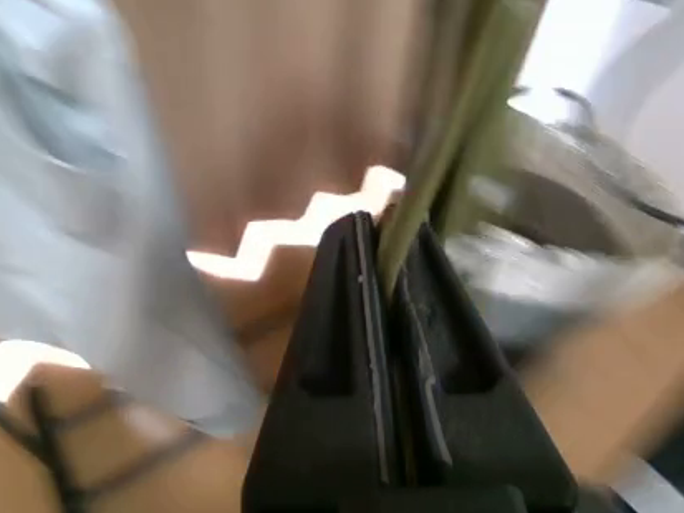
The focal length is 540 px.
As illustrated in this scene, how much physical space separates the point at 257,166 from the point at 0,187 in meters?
0.663

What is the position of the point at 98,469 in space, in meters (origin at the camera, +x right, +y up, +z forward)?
(-0.458, -0.399, 1.007)

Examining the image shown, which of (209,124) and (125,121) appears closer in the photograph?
(125,121)

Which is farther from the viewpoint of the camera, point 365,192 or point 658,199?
point 365,192

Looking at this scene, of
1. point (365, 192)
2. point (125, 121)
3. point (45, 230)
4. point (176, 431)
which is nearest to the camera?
point (125, 121)

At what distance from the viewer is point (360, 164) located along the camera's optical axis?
1.360 m

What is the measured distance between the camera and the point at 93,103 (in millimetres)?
386

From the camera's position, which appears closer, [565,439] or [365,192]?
[565,439]

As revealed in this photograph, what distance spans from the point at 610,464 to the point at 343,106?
36.63 inches

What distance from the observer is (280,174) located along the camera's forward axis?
1.191 meters

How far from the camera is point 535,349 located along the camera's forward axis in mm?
1253

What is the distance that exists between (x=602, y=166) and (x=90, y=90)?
938mm

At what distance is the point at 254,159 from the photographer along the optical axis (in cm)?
110.4

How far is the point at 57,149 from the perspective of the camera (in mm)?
418

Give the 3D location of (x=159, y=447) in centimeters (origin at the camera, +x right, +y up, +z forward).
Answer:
(-35.4, -37.0, 104.2)

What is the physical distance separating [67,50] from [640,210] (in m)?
1.001

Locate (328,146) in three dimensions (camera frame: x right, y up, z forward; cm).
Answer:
(-3.2, 25.1, 123.0)

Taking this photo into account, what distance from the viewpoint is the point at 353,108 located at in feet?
3.909

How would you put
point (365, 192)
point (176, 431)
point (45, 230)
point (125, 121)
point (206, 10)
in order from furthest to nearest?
point (365, 192)
point (176, 431)
point (206, 10)
point (45, 230)
point (125, 121)

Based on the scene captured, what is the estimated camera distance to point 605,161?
1024mm

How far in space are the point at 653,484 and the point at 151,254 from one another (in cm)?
75.2

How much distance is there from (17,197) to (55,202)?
0.045 m

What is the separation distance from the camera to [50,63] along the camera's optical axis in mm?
359
